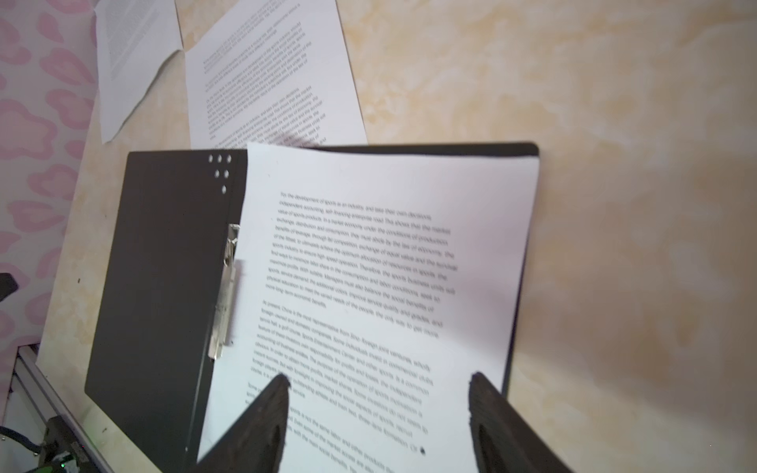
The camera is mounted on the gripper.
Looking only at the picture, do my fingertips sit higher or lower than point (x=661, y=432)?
higher
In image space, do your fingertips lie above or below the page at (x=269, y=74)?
below
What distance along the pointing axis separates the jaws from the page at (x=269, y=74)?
about 9.1 inches
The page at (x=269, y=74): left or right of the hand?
left
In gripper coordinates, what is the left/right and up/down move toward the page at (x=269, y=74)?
left 3.9 inches, then up 4.1 inches
